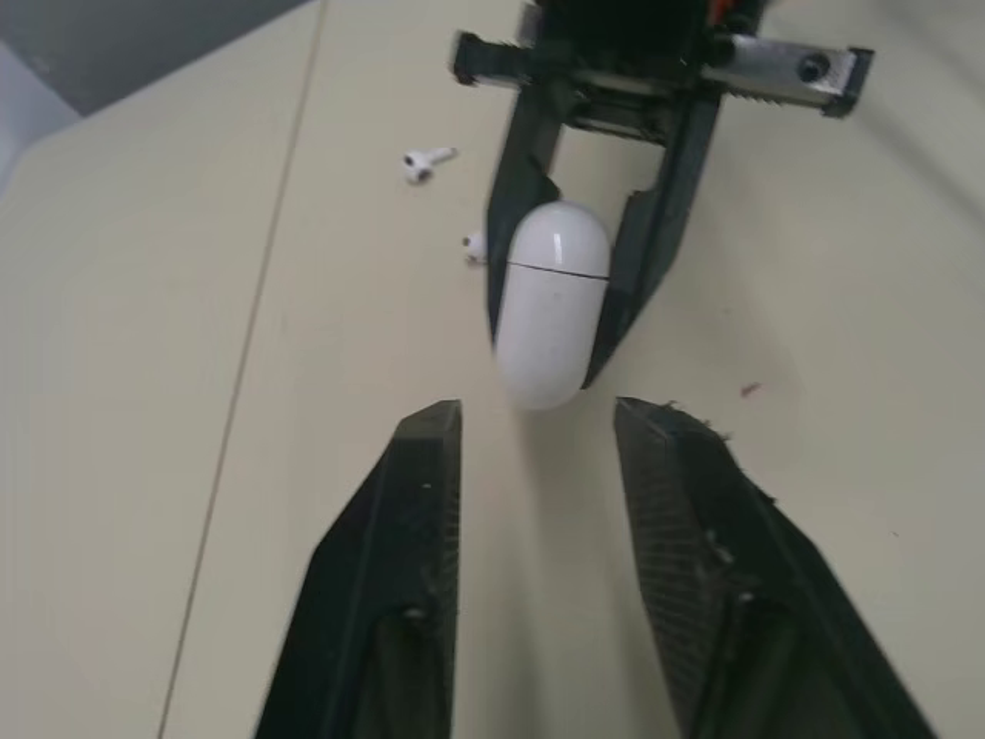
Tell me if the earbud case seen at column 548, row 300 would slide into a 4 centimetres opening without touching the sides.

Yes

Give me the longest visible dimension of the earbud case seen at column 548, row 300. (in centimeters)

Looks like 4.6 centimetres.

